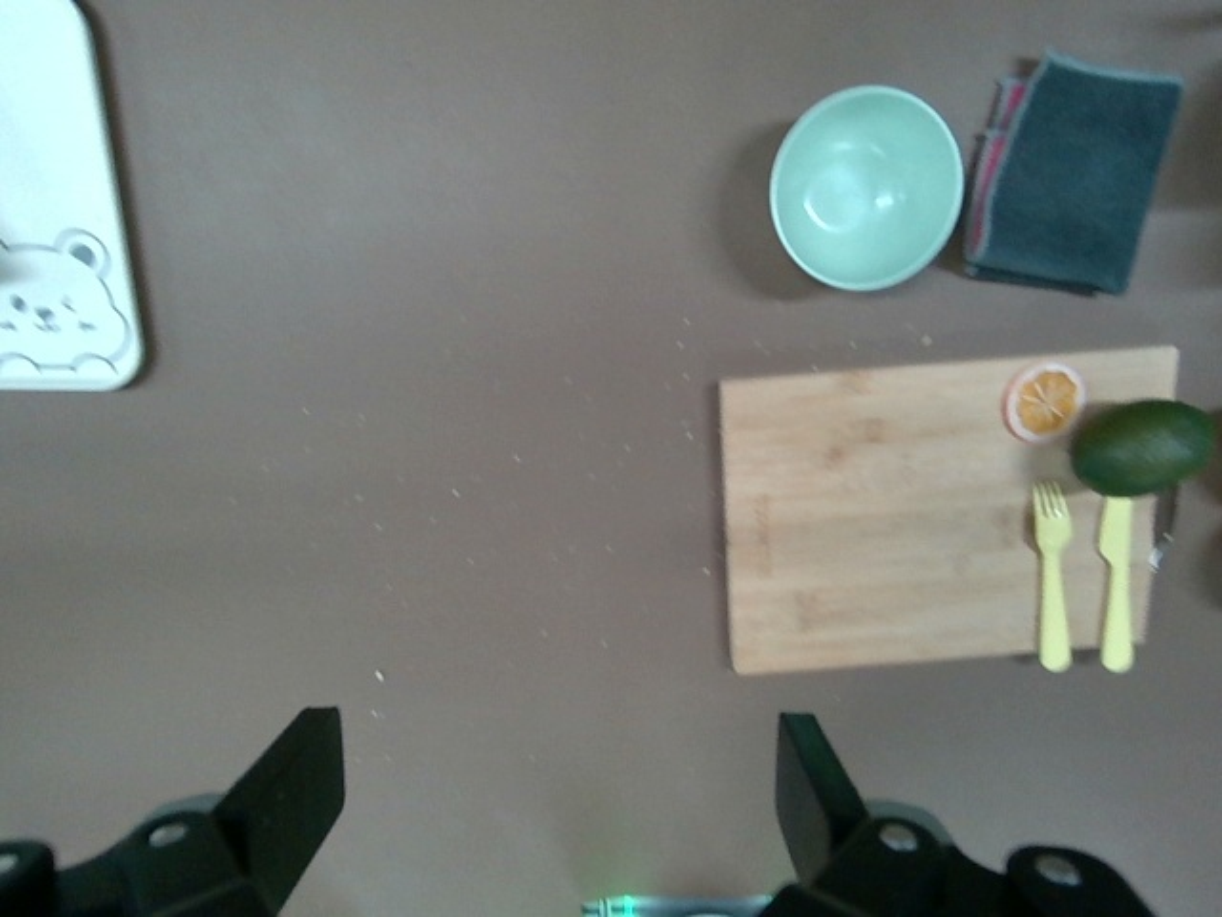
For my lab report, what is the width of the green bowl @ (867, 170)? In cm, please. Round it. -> 12 cm
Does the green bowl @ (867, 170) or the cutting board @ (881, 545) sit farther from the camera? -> the cutting board
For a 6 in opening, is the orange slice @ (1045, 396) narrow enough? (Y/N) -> Y
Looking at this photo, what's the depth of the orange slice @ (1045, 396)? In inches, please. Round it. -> 21 in
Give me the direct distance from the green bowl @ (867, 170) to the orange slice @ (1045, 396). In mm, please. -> 207 mm
